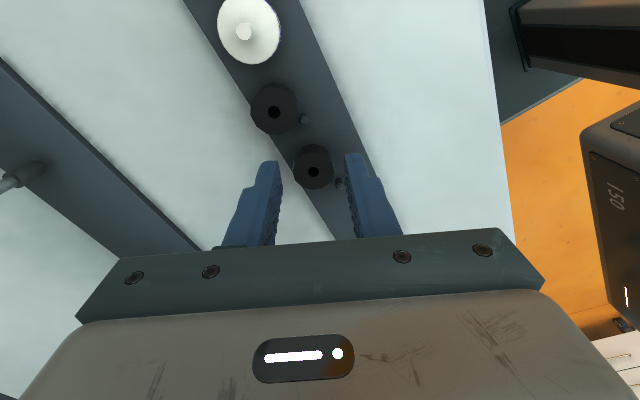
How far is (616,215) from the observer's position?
28.7 centimetres

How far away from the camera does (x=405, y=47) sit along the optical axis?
150mm

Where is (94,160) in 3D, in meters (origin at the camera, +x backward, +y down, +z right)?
(-0.175, -0.025, -0.145)

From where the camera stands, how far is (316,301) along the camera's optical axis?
6.4cm

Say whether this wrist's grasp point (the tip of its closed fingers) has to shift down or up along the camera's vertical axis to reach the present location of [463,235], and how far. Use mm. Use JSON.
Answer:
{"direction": "down", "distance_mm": 27}

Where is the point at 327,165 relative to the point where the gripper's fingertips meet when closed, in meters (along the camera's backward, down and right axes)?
(0.003, -0.003, 0.009)

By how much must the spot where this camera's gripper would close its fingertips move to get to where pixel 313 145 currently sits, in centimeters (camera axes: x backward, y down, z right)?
(-0.1, -1.6, 0.1)

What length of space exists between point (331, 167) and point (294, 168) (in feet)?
0.071

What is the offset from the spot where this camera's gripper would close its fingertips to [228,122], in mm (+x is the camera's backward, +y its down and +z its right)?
(-7, -32, -53)

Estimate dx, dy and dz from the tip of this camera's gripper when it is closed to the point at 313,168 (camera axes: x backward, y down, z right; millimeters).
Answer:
(-10, -3, 0)

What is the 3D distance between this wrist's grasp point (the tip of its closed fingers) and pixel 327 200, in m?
0.040

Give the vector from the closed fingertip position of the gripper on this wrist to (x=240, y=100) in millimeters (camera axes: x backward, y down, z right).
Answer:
(0, -43, -43)

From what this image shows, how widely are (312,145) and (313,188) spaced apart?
0.026 metres

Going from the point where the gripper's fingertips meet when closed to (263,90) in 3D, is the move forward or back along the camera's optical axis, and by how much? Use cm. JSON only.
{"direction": "back", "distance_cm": 2.7}

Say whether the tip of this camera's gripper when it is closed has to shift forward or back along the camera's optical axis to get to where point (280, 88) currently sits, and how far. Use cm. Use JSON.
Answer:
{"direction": "back", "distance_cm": 2.7}

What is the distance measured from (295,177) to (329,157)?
2.4 centimetres

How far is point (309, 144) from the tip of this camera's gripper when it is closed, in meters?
0.021

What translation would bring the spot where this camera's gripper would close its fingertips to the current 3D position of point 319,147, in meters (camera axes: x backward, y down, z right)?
(-0.001, -0.015, 0.004)

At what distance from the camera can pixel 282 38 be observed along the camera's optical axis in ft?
0.462

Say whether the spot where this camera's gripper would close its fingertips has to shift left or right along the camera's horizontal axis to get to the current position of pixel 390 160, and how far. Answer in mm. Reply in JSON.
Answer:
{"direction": "right", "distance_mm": 53}
